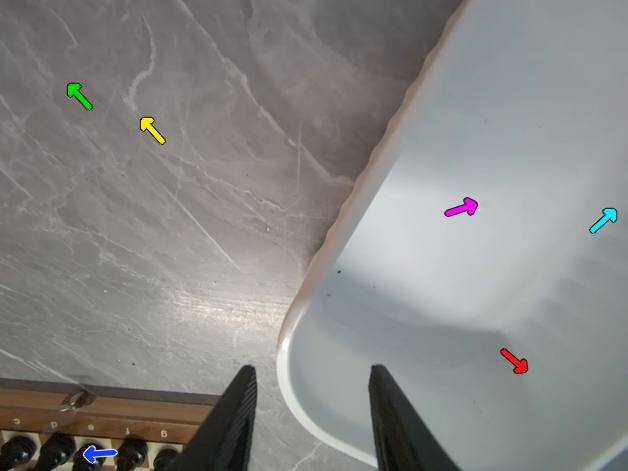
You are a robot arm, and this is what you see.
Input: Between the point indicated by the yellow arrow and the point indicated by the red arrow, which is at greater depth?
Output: The point indicated by the red arrow.
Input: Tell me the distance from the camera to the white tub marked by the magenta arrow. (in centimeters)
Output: 15.3 cm.
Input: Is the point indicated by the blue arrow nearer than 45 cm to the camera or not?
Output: Yes.
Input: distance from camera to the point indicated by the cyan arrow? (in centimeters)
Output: 14.5 cm.
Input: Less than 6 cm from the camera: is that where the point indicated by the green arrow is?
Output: No.
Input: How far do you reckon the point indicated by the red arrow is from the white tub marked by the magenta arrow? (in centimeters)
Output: 10.5 cm.
